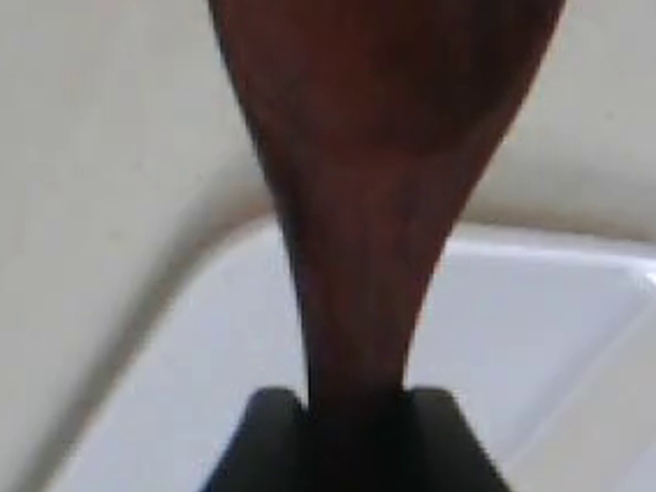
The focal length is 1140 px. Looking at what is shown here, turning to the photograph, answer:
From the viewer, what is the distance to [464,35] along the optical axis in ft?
0.333

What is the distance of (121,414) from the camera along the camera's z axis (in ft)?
1.231

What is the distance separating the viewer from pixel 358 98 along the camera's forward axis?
101 millimetres

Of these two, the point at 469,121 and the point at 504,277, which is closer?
the point at 469,121

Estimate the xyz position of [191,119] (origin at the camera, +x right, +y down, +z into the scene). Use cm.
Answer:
(-3.6, -3.3, 29.6)

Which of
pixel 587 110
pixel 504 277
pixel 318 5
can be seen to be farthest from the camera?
pixel 504 277

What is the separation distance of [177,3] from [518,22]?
175 mm

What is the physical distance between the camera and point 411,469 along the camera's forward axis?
0.098 meters

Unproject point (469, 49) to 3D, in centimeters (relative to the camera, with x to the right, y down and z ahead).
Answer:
(1.3, -1.8, 10.2)

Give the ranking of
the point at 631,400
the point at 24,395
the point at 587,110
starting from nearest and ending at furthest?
the point at 24,395
the point at 587,110
the point at 631,400

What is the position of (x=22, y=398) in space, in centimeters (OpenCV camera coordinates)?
(-9.0, 4.5, 34.5)

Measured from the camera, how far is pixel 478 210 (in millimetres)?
398

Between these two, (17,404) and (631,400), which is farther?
(631,400)

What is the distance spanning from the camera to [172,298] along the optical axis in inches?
13.47

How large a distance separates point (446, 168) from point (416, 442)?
25mm

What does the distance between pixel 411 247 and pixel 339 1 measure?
0.024m

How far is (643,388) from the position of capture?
60.6 cm

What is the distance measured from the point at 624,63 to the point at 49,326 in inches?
7.98

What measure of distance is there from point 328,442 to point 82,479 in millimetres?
303

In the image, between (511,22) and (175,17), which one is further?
(175,17)

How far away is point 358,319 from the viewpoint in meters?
0.108

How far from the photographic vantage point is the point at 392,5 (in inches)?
3.91

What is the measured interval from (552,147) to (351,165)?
0.984 feet
